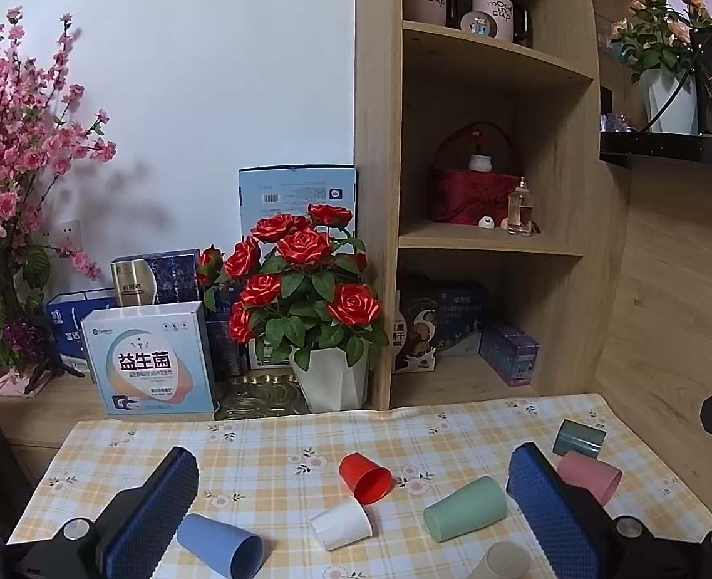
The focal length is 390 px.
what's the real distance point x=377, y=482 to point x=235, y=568 About 256 mm.
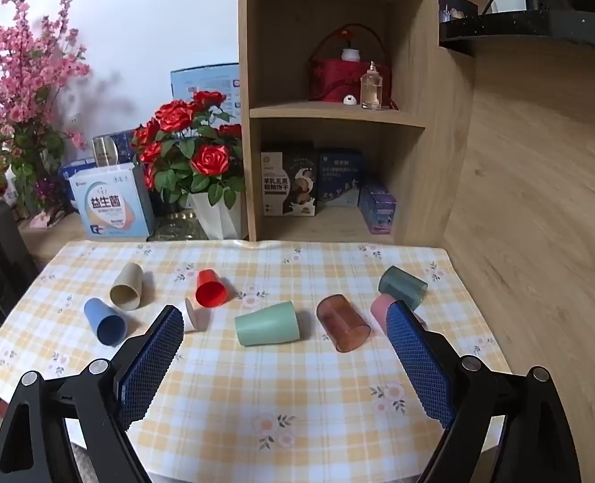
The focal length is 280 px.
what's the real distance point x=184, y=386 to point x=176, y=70 About 870 mm.
